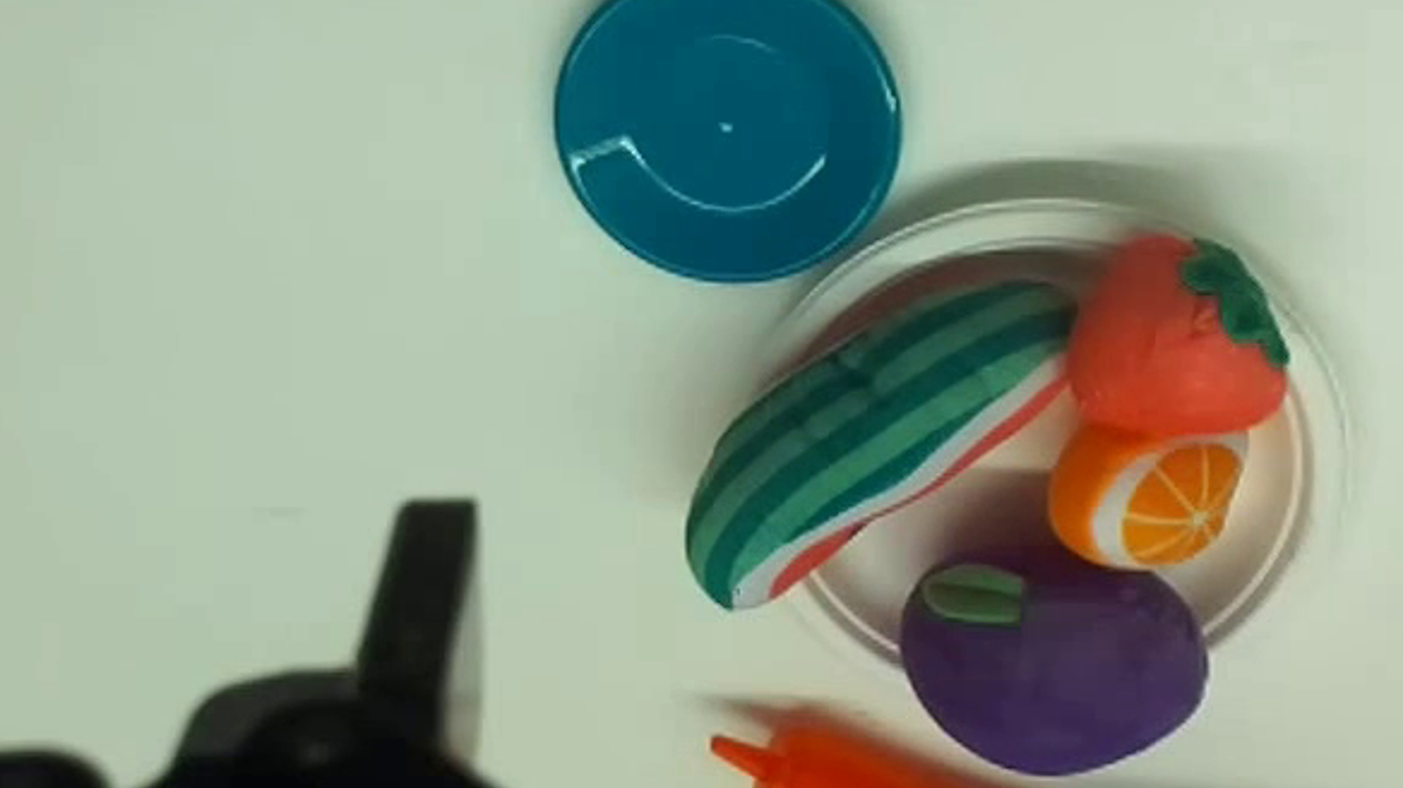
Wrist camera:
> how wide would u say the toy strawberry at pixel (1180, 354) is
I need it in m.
around 0.052 m
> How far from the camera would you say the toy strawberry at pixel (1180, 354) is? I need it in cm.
around 46.0 cm
